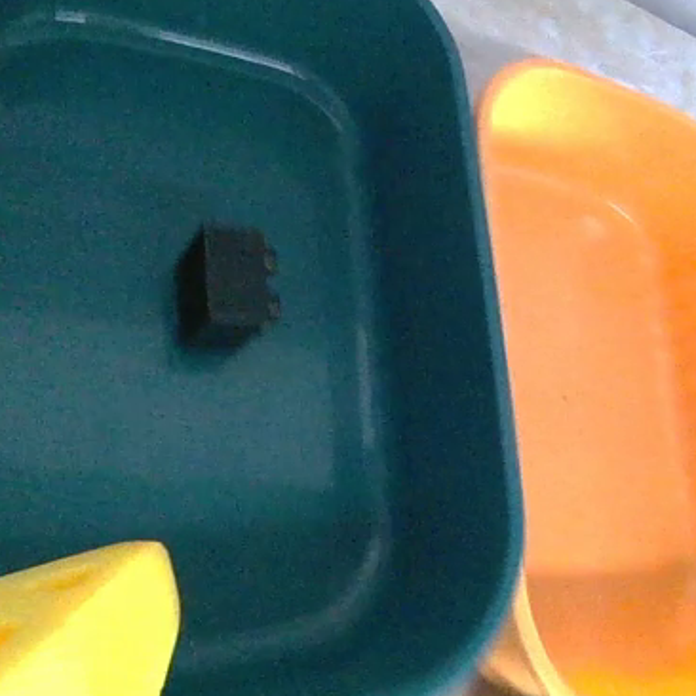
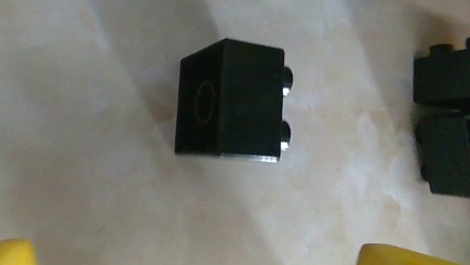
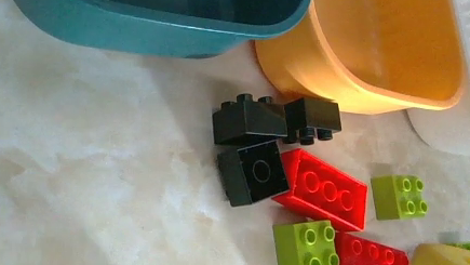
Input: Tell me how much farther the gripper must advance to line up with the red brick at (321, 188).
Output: 14.7cm
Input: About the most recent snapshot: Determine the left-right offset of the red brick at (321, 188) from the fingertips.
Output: right 7.8cm
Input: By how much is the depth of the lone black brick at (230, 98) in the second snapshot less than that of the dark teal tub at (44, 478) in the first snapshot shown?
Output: 10.2cm
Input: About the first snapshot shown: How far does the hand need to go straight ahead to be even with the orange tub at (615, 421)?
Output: 21.6cm
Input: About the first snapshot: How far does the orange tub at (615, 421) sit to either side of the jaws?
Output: right 7.3cm
